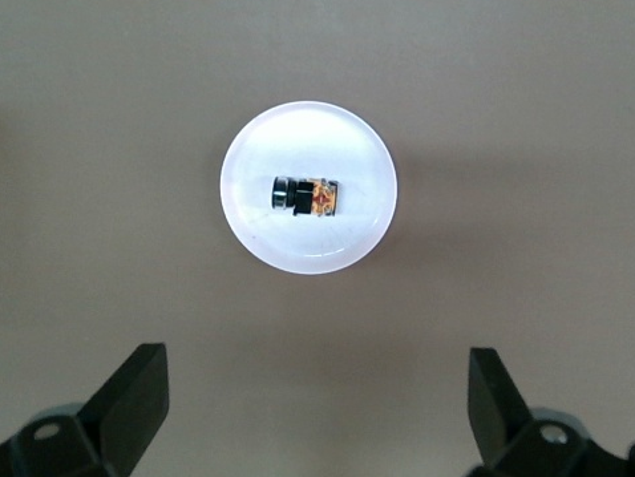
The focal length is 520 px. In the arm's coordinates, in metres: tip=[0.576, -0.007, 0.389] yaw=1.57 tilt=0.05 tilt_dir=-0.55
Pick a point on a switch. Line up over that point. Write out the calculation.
Switch: pixel (303, 197)
Where the gripper would land: (352, 171)
Error right in the picture ≈ -0.049 m
Error up in the picture ≈ -0.021 m
Picture right, in the arm's axes = (cos(yaw), sin(yaw)) = (cos(1.57), sin(1.57)) = (0.001, 1.000)
Picture up, in the arm's axes = (-sin(yaw), cos(yaw)) = (-1.000, 0.001)
Move = error right * picture right + error up * picture up = -0.049 * (0.001, 1.000) + (-0.021) * (-1.000, 0.001) = (0.021, -0.049) m
New position = tip + move = (0.576, -0.007) + (0.021, -0.049) = (0.597, -0.056) m
Distance to move = sqrt(0.021^2 + (-0.049)^2) = 0.053 m
Lined up before moving (within 0.02 m)? 0.053 >= 0.02, so no
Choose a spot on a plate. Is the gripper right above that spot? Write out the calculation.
Plate: pixel (315, 253)
Where the gripper would land: (352, 171)
Error right in the picture ≈ -0.041 m
Error up in the picture ≈ -0.089 m
Picture right, in the arm's axes = (cos(yaw), sin(yaw)) = (cos(1.57), sin(1.57)) = (0.001, 1.000)
Picture up, in the arm's axes = (-sin(yaw), cos(yaw)) = (-1.000, 0.001)
Move = error right * picture right + error up * picture up = -0.041 * (0.001, 1.000) + (-0.089) * (-1.000, 0.001) = (0.089, -0.041) m
New position = tip + move = (0.576, -0.007) + (0.089, -0.041) = (0.665, -0.048) m
Distance to move = sqrt(0.089^2 + (-0.041)^2) = 0.098 m
Lined up (within 0.02 m)? 0.098 >= 0.02, so no
